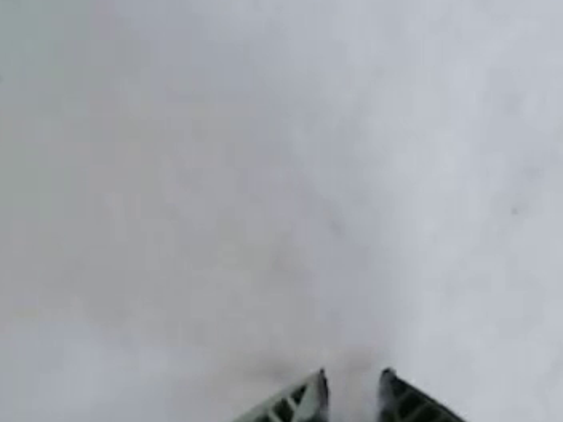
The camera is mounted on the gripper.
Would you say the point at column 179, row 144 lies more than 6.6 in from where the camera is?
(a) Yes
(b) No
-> b
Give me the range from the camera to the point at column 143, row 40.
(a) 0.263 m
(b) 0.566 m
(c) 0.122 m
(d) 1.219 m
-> c
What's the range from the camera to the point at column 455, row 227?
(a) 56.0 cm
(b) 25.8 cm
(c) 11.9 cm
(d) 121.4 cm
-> c
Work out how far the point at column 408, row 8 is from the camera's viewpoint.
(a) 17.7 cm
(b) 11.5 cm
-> b
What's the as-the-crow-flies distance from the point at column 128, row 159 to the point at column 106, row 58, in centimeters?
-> 1.6 cm
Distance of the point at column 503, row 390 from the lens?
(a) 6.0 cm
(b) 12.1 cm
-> b
